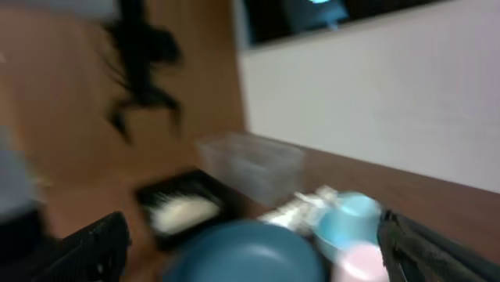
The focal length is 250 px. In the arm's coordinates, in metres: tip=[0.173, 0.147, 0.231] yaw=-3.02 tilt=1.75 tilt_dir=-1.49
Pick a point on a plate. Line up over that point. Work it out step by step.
Plate: pixel (242, 251)
Where the gripper would land: below the image
Error right in the image ≈ -0.045 m
Error up in the image ≈ 0.269 m
Image right, in the arm's axes = (cos(yaw), sin(yaw)) = (cos(-3.02), sin(-3.02)) = (-0.993, -0.121)
Image up, in the arm's axes = (-sin(yaw), cos(yaw)) = (0.121, -0.993)
Move = error right * image right + error up * image up = -0.045 * (-0.993, -0.121) + 0.269 * (0.121, -0.993) = (0.077, -0.262) m
New position = tip + move = (0.173, 0.147) + (0.077, -0.262) = (0.250, -0.115) m
Length of the move = sqrt(0.077^2 + (-0.262)^2) = 0.273 m
Lined up before the move (within 0.02 m)? 0.273 >= 0.02, so no
